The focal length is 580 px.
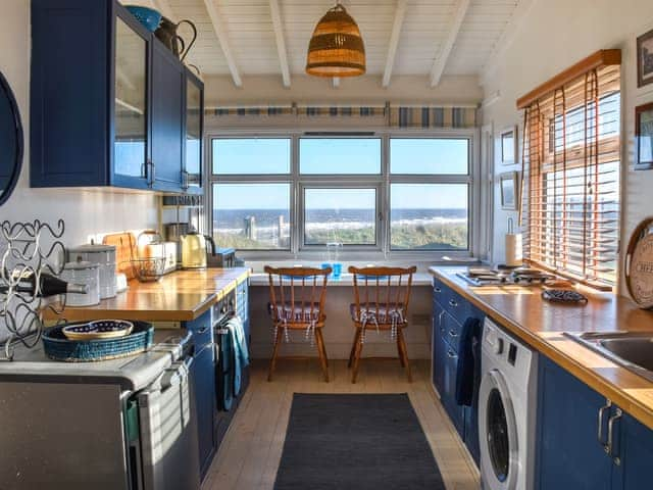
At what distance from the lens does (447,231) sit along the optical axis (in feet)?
16.8

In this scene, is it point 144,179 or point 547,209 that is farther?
point 547,209

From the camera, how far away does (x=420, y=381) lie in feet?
14.0

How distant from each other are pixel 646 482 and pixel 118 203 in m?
2.91

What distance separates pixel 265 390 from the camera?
4.07 meters

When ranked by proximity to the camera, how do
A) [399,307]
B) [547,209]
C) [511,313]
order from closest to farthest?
[511,313] < [547,209] < [399,307]

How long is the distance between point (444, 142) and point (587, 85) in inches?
88.3

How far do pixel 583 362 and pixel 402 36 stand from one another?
3375 mm

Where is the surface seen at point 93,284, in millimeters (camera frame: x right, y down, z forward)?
(-1016, 171, 2525)

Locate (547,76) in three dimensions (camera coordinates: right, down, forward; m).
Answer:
(1.32, -1.01, 3.46)

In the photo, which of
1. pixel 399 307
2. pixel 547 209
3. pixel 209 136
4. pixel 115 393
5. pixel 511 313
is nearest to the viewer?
pixel 115 393

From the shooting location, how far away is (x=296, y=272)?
13.0ft

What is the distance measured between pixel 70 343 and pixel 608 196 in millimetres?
2402

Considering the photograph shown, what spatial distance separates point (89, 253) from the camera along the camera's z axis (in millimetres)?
2645

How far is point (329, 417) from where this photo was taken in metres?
3.56

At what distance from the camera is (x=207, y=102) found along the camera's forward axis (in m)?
4.93

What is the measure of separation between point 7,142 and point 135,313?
0.82 meters

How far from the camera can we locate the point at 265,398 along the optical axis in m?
3.90

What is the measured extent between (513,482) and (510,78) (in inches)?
119

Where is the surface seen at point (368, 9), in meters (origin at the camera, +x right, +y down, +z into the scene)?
(0.30, -1.64, 4.04)

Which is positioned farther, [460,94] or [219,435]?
[460,94]

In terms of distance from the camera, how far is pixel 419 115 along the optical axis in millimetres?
4922

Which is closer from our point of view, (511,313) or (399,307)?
(511,313)
